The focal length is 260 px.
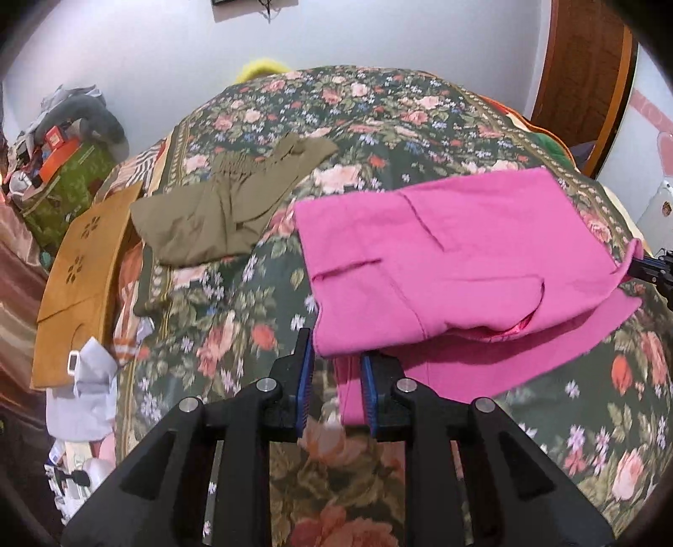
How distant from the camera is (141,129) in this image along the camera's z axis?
97.9 centimetres

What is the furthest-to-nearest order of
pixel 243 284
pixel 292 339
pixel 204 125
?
1. pixel 204 125
2. pixel 243 284
3. pixel 292 339

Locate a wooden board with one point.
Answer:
(79, 270)

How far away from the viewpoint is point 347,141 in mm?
318

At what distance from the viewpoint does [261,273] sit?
211 mm

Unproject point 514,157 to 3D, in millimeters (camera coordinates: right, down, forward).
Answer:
(285, -184, 315)

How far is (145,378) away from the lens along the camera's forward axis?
7.67 inches

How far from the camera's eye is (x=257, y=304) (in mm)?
195

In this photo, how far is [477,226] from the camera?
0.193m

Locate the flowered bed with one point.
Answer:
(378, 105)

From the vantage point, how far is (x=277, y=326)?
0.590 ft

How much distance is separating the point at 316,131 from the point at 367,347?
1.681 ft

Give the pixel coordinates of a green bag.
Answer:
(63, 186)

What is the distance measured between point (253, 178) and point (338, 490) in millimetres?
416

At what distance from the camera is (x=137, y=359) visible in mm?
201

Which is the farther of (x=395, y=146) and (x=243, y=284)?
(x=395, y=146)

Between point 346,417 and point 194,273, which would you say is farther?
point 194,273

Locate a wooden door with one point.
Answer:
(584,62)

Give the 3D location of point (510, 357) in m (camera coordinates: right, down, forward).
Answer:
(0.092, 0.046, 0.111)

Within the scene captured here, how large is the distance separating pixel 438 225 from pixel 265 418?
0.594ft

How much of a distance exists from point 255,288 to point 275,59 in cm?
137.3
